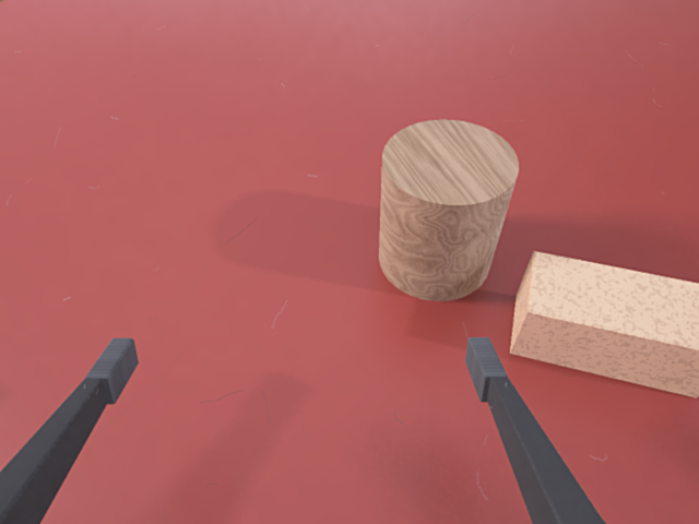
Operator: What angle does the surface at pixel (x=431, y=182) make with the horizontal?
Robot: 0°
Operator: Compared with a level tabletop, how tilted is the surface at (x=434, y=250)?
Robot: 90°
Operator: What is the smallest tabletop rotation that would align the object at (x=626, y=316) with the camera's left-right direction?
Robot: 17°
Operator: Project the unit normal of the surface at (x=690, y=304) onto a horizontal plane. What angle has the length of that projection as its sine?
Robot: 0°
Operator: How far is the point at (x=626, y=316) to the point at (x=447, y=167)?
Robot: 8 cm
